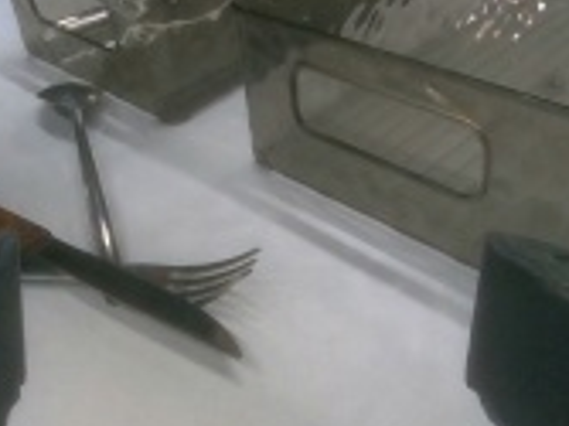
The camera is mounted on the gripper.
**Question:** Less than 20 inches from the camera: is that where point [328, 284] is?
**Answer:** yep

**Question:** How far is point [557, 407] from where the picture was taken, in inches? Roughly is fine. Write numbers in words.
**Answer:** three inches

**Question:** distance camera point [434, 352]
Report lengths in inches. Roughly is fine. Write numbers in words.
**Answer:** ten inches

